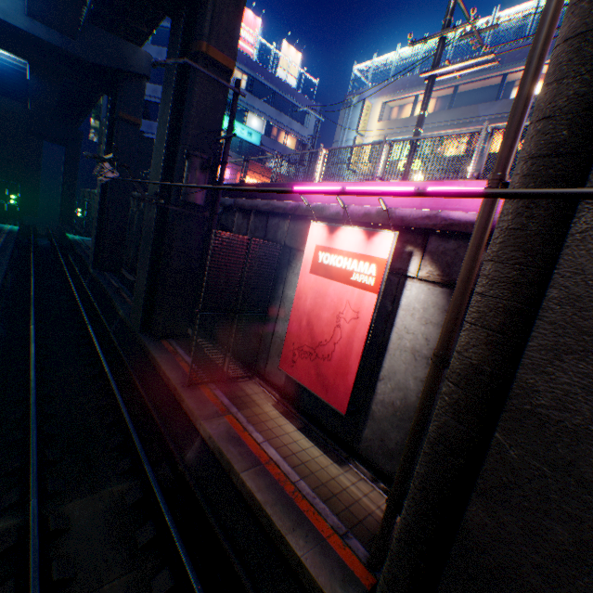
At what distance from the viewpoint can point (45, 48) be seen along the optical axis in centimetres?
1788

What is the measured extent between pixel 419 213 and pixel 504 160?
2.50 meters

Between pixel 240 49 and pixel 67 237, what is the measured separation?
30.4 metres

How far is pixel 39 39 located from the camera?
16926 mm

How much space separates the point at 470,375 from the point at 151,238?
12055 millimetres

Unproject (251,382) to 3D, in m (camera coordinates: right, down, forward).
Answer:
(-1.56, 3.03, 10.41)

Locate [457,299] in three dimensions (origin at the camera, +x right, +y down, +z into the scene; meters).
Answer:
(2.30, 0.04, 4.22)

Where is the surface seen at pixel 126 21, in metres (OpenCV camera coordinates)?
(-9.91, -16.04, 17.39)

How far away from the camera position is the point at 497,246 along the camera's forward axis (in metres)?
3.52

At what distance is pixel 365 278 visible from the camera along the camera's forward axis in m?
6.79

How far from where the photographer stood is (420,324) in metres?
6.46

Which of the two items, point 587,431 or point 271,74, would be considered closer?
point 587,431

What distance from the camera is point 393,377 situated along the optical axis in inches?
270

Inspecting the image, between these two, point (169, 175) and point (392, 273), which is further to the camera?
point (169, 175)

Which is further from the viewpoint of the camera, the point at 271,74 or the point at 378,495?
the point at 271,74

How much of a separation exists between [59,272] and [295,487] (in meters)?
26.3

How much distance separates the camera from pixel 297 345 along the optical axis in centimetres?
833

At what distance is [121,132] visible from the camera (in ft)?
68.1

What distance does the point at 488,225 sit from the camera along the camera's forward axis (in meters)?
4.04

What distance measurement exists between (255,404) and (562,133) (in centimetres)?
883

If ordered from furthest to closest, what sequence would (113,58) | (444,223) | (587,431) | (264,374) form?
1. (113,58)
2. (264,374)
3. (444,223)
4. (587,431)

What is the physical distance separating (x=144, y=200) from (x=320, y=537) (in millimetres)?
9838

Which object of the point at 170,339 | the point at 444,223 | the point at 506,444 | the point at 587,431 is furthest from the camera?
the point at 170,339
